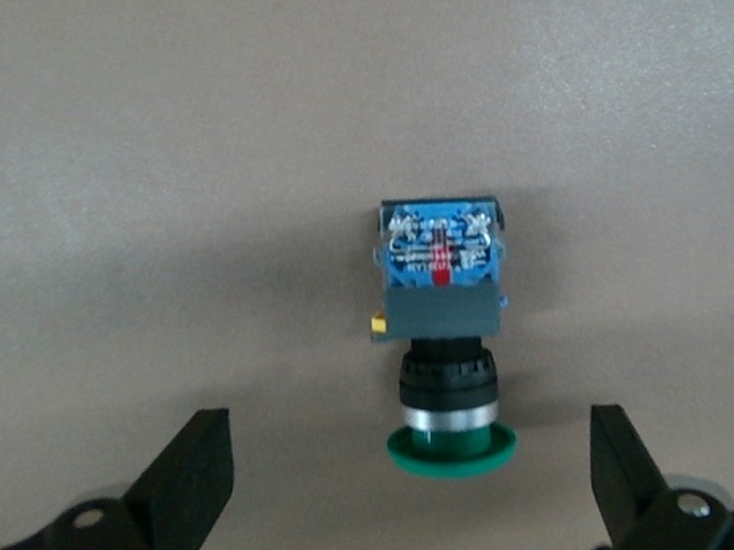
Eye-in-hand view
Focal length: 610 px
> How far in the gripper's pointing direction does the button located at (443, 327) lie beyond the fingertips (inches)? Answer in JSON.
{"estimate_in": 0.4}
